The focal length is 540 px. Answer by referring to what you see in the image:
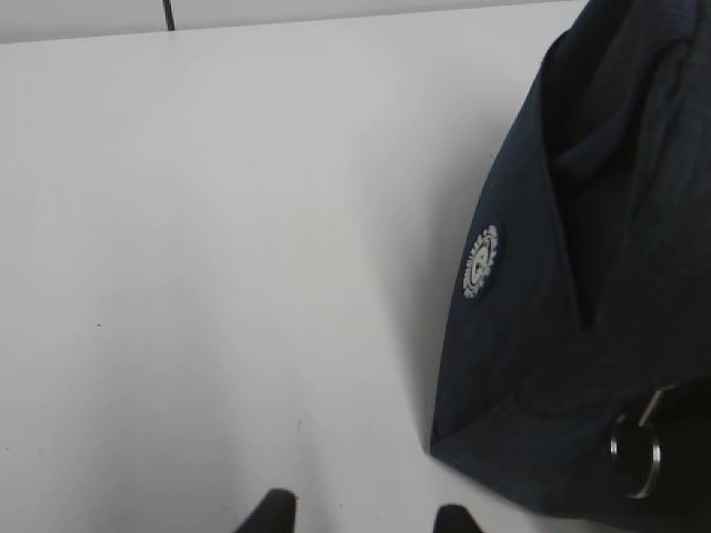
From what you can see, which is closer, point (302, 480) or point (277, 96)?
point (302, 480)

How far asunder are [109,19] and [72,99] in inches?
3.97

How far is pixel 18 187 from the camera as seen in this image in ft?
1.13

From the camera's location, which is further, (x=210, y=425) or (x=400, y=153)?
(x=400, y=153)

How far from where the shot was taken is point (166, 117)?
1.318 ft

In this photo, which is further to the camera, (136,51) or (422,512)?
(136,51)

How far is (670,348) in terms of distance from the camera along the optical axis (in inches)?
5.85

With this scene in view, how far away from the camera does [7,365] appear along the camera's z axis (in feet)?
0.88

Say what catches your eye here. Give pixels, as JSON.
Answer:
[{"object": "ring", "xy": [636, 448]}, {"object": "round white logo", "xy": [480, 263]}]

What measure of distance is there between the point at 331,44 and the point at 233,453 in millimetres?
364

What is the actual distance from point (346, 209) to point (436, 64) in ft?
0.65

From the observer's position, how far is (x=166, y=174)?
363mm

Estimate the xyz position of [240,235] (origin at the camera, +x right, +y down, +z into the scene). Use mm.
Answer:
(-70, -8, 335)

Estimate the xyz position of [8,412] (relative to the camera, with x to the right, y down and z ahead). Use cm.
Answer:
(-15.9, 7.5, 25.2)

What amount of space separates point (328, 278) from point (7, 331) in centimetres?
16.7

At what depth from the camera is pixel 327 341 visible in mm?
292

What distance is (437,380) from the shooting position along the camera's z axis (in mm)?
282

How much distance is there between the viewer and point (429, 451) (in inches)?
10.14
